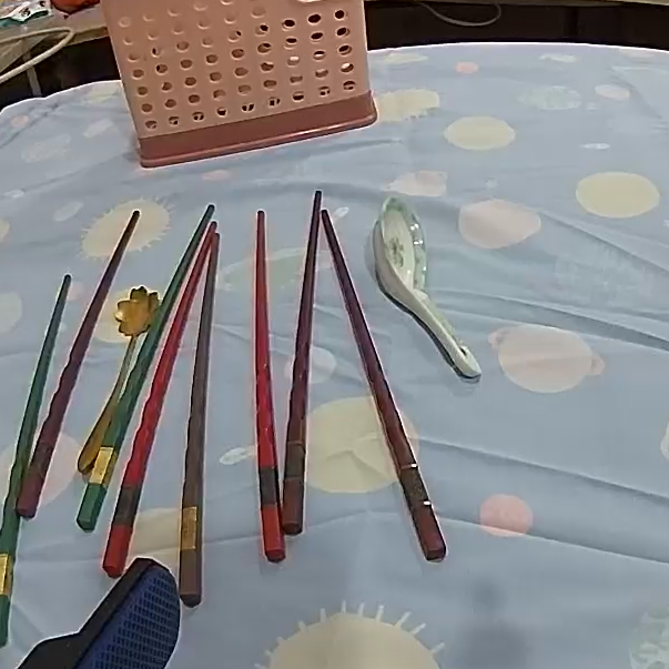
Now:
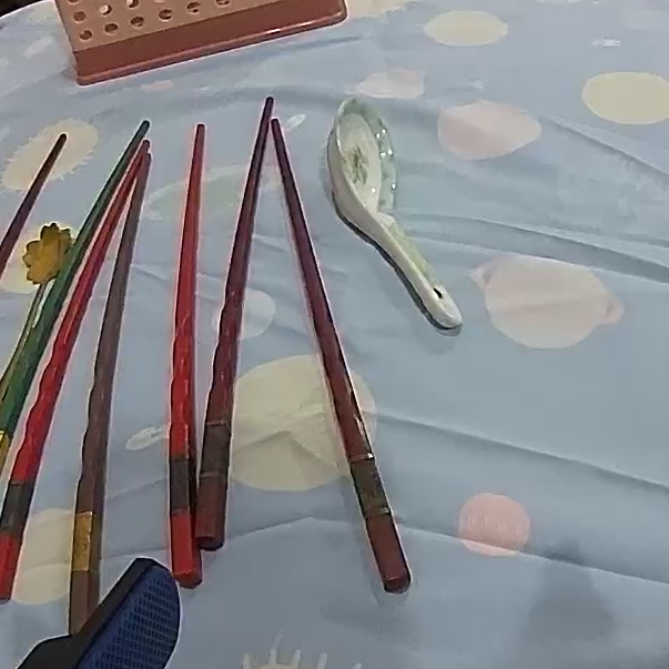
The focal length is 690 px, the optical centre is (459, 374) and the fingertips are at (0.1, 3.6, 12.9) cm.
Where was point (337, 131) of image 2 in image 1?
[381, 224]
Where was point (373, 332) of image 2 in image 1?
[413, 380]
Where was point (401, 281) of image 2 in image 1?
[434, 342]
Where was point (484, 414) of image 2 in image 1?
[499, 439]
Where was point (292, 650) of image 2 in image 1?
[357, 603]
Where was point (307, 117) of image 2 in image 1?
[351, 209]
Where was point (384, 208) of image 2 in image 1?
[418, 286]
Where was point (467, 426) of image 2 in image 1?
[487, 448]
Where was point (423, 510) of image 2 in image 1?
[455, 506]
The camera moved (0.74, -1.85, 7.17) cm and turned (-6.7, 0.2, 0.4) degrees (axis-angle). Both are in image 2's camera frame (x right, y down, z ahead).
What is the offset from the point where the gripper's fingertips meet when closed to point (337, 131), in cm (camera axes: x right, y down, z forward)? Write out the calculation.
Match in image 1: (381, 224)
Lens distortion: too large to triangulate
Estimated depth ~ 27.5 cm
Right of the camera ~ -5.2 cm
Down from the camera ~ -10.3 cm
Offset = (right, down, depth) - fingertips = (-5.2, -10.3, 27.5) - (0.1, 3.6, 12.9) = (-5.3, -13.9, 14.6) cm
Would closing now pinch that exact spot? no
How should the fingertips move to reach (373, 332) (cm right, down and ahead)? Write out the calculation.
Match in image 1: (413, 380)
Lens distortion: small
Without the rotation = (413, 380) rotated by (6.7, -0.2, -0.4) degrees = (410, 299)
Shift in x = 410 - 373 = 37 px
Pixels from centre = 410 - 459 = -49 px
Depth = (focal length * move right - pixels from centre * move ahead) / shift = (690 * 0.74 - (-49) * 7.17) / 37 = (510.6 - (-351.33)) / 37 = 861.93 / 37 = 23.3 cm
Right of the camera = (x - centre x) * depth / focal length = (373 - 459) * 23.3 / 690 = -2.9 cm
Down from the camera = (y - centre y) * depth / focal length = (332 - 374) * 23.3 / 690 = -1.4 cm
Offset = (right, down, depth) - fingertips = (-2.9, -1.4, 23.3) - (0.1, 3.6, 12.9) = (-3.0, -5.0, 10.4) cm
Would closing now pinch that exact spot? no
